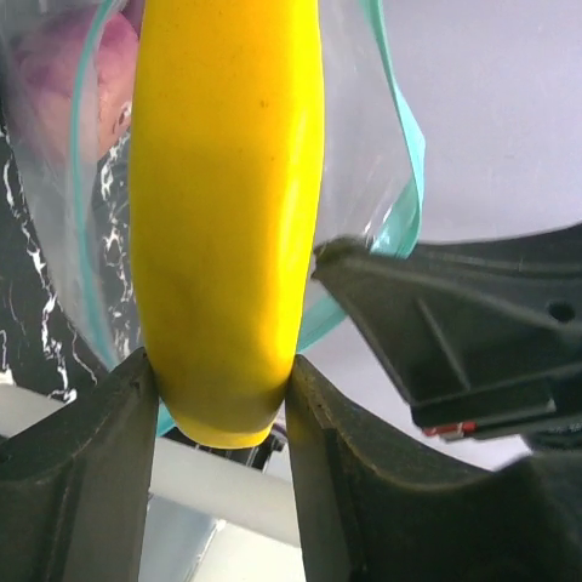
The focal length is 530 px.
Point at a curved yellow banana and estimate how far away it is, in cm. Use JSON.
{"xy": [228, 87], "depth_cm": 8.1}
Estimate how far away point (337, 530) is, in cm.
7.1
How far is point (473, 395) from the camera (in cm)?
19.9
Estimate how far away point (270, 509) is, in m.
0.218
